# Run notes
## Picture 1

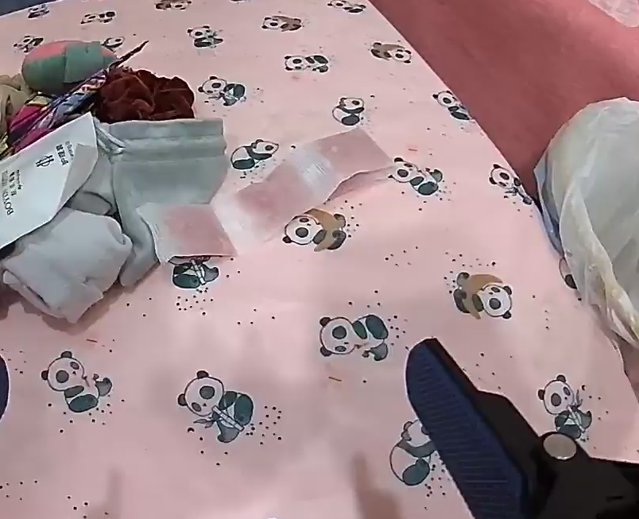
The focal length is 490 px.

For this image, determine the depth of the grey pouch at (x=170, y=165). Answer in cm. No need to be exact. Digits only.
26
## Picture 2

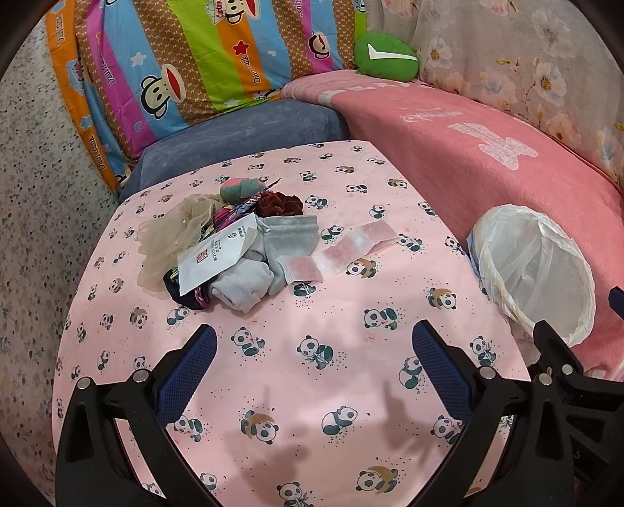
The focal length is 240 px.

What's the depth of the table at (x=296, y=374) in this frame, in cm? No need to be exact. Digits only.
21
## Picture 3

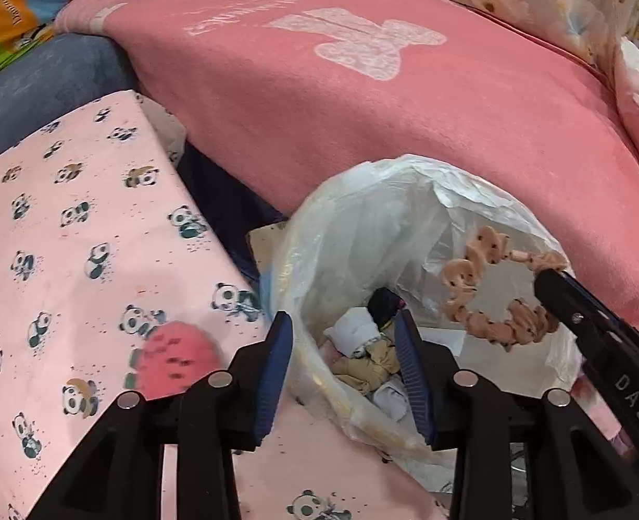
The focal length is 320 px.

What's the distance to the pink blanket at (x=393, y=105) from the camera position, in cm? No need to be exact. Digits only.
30
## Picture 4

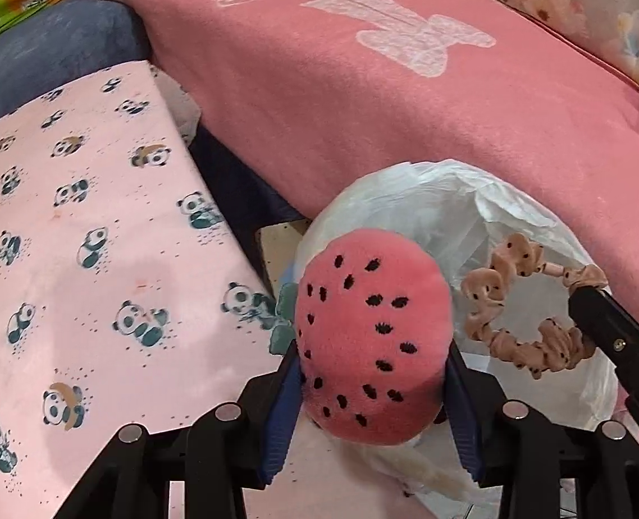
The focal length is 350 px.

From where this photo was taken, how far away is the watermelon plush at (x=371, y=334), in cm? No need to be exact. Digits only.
10
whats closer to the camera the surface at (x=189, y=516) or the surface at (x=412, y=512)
surface at (x=189, y=516)
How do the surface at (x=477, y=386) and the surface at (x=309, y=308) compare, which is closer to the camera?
surface at (x=477, y=386)
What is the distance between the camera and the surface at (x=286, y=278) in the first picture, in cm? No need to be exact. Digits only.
26
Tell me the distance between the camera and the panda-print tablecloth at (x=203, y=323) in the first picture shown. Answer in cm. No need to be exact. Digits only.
24
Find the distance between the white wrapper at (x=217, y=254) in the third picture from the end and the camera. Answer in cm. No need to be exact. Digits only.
24
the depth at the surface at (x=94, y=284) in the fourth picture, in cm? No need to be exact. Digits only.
19
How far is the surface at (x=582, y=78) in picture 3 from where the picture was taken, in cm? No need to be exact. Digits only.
47
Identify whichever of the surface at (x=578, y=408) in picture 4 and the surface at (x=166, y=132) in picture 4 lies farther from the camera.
surface at (x=166, y=132) in picture 4
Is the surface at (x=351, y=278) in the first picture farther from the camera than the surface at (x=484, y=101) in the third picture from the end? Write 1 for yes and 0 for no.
0
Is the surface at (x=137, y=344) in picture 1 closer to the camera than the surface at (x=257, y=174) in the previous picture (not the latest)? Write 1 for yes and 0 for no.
1
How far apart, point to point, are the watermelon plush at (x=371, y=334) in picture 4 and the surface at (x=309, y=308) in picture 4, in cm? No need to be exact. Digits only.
2
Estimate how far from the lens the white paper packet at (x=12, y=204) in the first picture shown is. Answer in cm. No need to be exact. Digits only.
21
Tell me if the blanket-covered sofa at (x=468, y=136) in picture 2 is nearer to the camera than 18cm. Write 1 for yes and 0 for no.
0
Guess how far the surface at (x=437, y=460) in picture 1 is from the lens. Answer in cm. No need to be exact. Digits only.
21
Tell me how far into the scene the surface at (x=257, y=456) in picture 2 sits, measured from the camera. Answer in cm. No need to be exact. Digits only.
15
